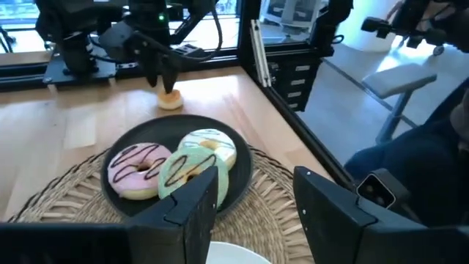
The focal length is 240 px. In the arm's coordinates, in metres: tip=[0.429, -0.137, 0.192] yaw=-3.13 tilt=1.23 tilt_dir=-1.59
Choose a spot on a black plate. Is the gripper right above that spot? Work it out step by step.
Black plate: pixel (176, 125)
Where the gripper would land: below the picture
Offset right in the picture ≈ -0.095 m
Offset up in the picture ≈ 0.234 m
Picture right, in the arm's axes = (cos(yaw), sin(yaw)) = (cos(-3.13), sin(-3.13)) = (-1.000, -0.012)
Picture up, in the arm's axes = (-sin(yaw), cos(yaw)) = (0.012, -1.000)
Move = offset right · picture right + offset up · picture up = -0.095 · (-1.000, -0.012) + 0.234 · (0.012, -1.000) = (0.098, -0.233) m
Target = tip + move = (0.429, -0.137) + (0.098, -0.233) = (0.527, -0.370) m
Length of the move = √(0.098² + (-0.233)²) = 0.253 m
Lined up (within 0.02 m)? 0.253 ≥ 0.02, so no
